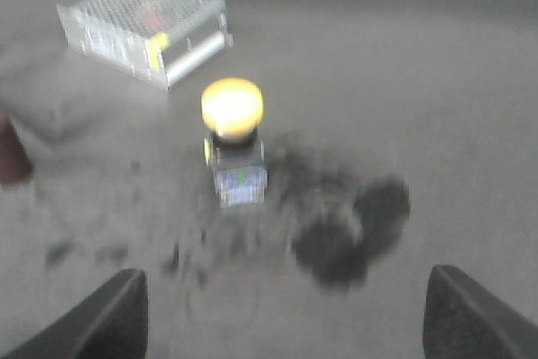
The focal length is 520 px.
| L/R offset from the fingertips to the yellow cap seen at column 232, row 102 | Left 3.1 centimetres |
| lens-to-yellow cap seen at column 232, row 102 distance | 31.8 centimetres |
